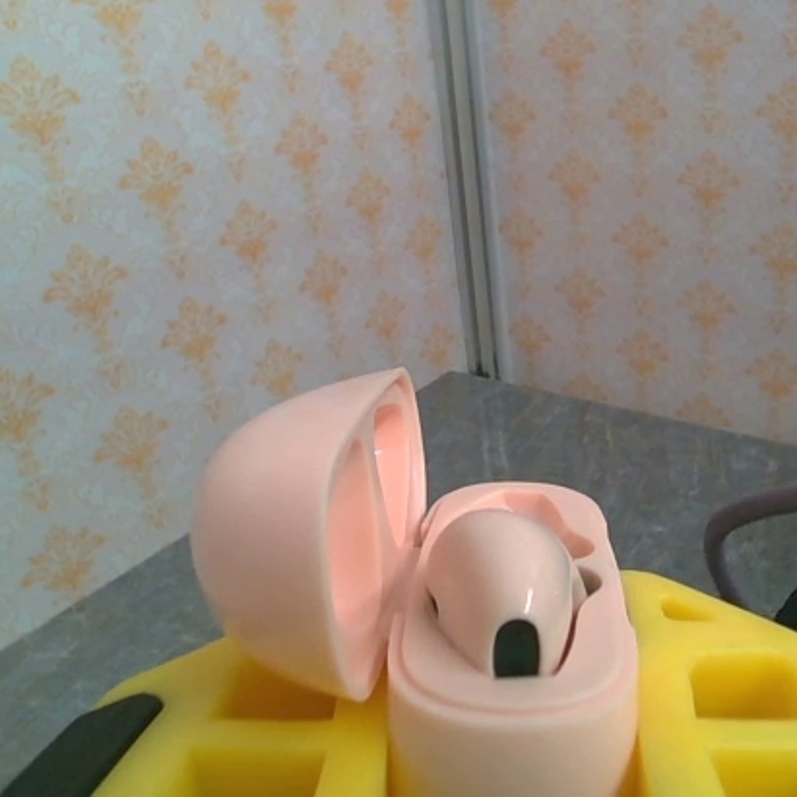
> To swap the places of the lid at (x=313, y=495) and the seated earbud at (x=507, y=592), which way in the image must the lid move, left or right?
right
> If the gripper were directly over the seated earbud at (x=507, y=592) but should be over the lid, which way should it shift to correct the error, right or left?
left
